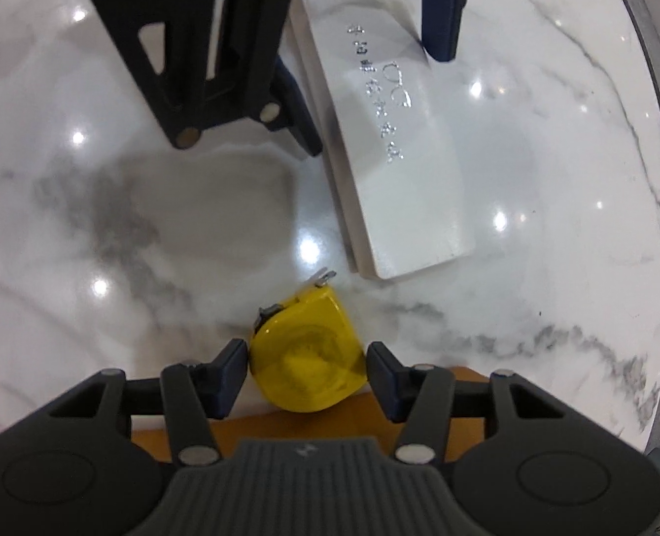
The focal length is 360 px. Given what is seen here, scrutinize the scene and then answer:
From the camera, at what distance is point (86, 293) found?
17.3cm

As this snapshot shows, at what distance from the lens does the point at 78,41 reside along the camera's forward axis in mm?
152

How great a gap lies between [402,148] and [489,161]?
79 millimetres

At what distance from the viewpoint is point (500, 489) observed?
0.151 ft

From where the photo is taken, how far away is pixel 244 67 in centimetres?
9.7

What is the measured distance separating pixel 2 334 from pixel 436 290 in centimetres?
27.5

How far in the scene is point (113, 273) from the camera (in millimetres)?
175

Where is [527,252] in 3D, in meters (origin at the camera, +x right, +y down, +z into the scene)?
(0.132, -0.009, 0.222)

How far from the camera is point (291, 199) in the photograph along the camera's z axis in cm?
18.9

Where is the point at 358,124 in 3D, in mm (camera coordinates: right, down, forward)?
(14, -66, 162)

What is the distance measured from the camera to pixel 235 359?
0.12 metres

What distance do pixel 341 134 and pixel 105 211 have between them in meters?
0.13

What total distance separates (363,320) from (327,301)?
0.07 m

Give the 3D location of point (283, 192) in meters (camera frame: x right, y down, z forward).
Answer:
(-0.024, -0.039, 0.188)

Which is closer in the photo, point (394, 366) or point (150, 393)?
point (150, 393)

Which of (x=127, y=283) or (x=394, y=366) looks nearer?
(x=394, y=366)

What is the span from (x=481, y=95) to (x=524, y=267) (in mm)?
115

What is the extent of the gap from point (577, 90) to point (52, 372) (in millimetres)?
424

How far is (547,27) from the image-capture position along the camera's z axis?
0.21 metres

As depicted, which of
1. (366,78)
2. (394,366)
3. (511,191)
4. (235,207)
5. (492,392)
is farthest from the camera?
(511,191)

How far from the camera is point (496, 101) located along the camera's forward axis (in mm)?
206

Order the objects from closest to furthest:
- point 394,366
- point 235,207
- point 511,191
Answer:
1. point 394,366
2. point 235,207
3. point 511,191

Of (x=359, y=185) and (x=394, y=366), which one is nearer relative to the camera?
(x=394, y=366)
